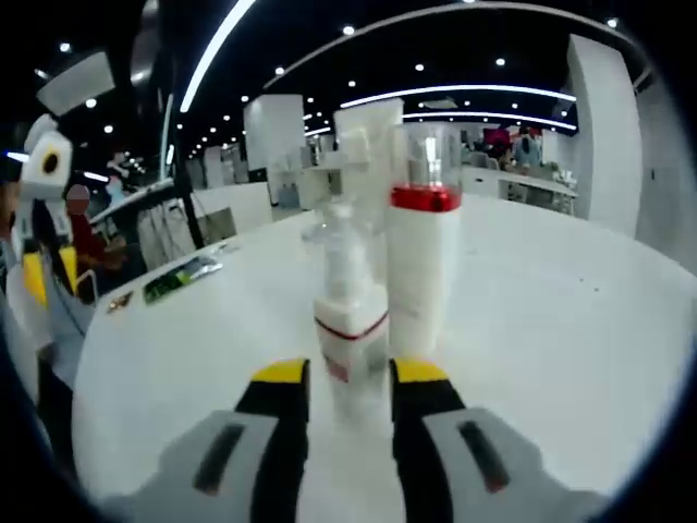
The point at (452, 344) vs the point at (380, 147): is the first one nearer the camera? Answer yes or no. no
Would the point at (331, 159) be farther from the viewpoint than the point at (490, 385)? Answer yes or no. yes
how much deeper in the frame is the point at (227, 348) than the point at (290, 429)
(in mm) 137
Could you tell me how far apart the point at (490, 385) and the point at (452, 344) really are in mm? 55
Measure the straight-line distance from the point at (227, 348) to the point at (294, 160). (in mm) 4219
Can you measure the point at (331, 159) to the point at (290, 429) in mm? 3651
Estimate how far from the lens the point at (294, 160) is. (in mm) 3848
